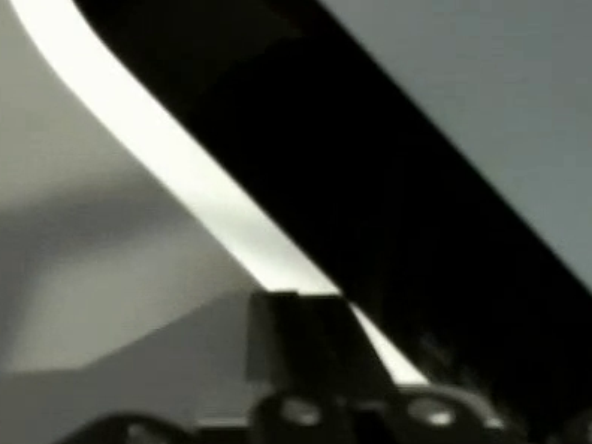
Distance from camera to the surface at 210,413: does it exceed 13 cm?
yes
Is the surface at 47,227 less than 40 cm from the camera?
yes
distance camera the surface at 117,268
18.8 cm
